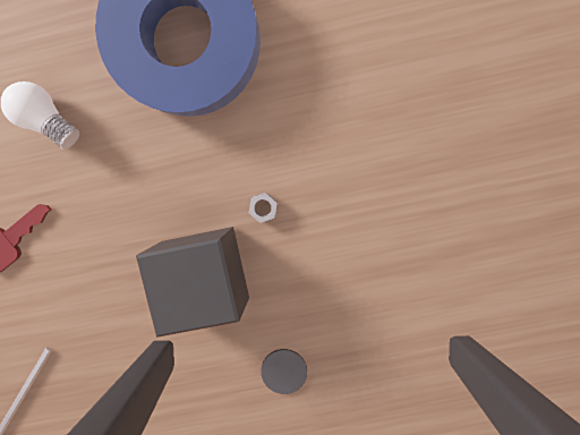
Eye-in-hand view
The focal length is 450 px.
Question: the block at column 194, row 282 vs the key at column 17, row 233, which is further away
Answer: The key.

Question: i need the depth for the surface at column 373, row 216
Answer: About 0.225 meters.

Question: Does the bulb at column 37, row 113 appear deeper in the image than the surface at column 203, row 415?
Answer: No.

Question: depth of the nut at column 256, row 213
Answer: About 0.222 meters.

Question: Determine the distance from the key at column 17, row 233 to the coin at column 283, row 370.
Answer: About 0.153 meters.

Question: How far is it from the surface at column 384, row 204 over to the nut at column 256, row 213?
Answer: About 0.063 meters.

Question: Where along the depth axis is the surface at column 54, row 325, counting from the camera?
Answer: About 0.239 meters.

Question: Between the surface at column 373, row 216 and the block at column 194, row 282, how far is it?
Answer: About 0.093 meters.

